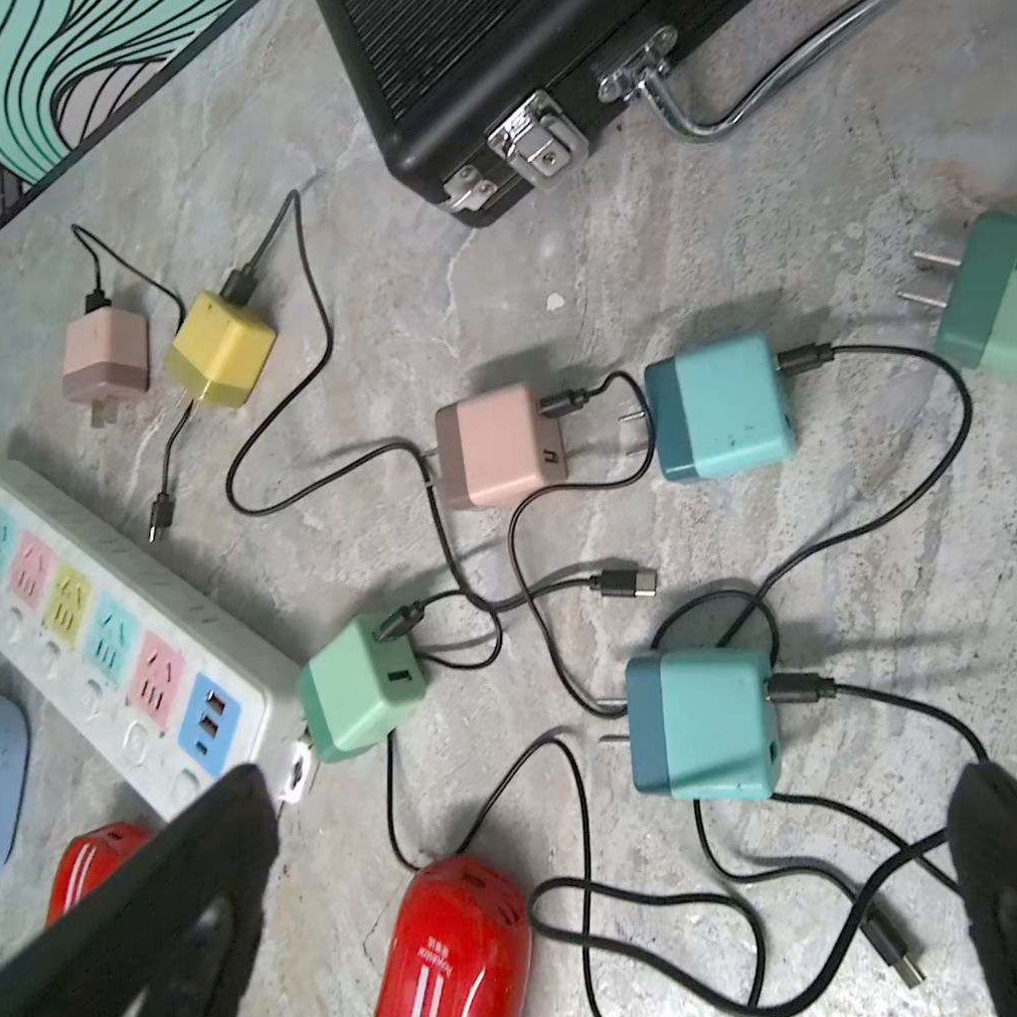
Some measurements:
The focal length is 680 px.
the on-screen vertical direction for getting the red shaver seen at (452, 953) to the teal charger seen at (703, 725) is up
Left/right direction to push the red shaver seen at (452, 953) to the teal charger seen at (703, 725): right.
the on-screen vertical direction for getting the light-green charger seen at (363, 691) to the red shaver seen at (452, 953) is down
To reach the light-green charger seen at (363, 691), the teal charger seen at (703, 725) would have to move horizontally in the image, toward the left.
